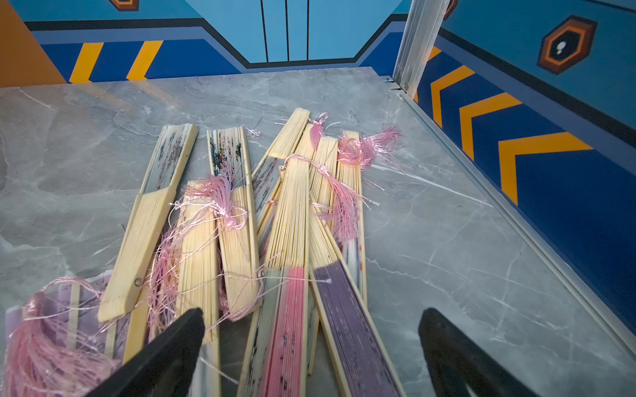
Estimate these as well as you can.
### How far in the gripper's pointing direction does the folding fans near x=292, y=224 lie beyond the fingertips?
0.080 m

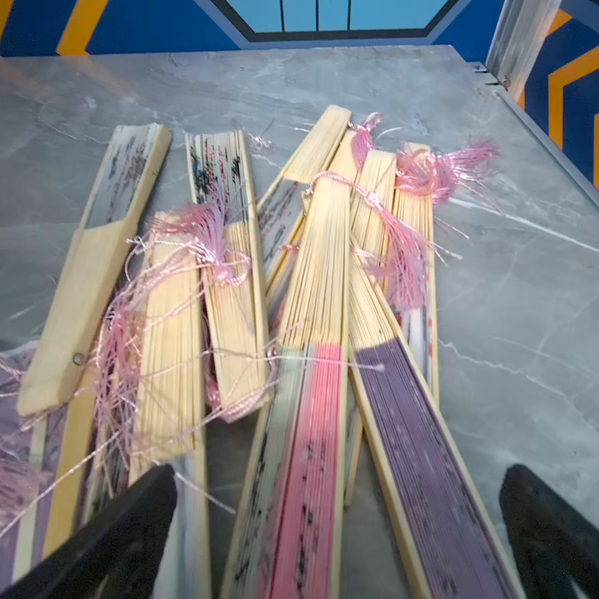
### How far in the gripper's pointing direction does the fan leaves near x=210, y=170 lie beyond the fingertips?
0.175 m

